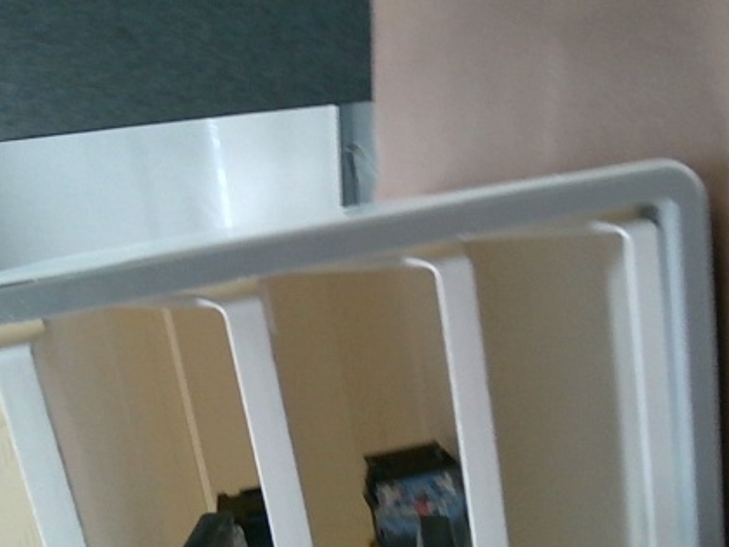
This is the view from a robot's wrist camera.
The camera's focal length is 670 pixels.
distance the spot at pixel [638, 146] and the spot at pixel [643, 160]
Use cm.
0.7 cm

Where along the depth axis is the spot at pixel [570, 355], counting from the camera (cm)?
25.9 cm

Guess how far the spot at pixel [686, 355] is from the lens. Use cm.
22.5 cm

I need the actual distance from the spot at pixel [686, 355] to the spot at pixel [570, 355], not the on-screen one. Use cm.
4.5 cm

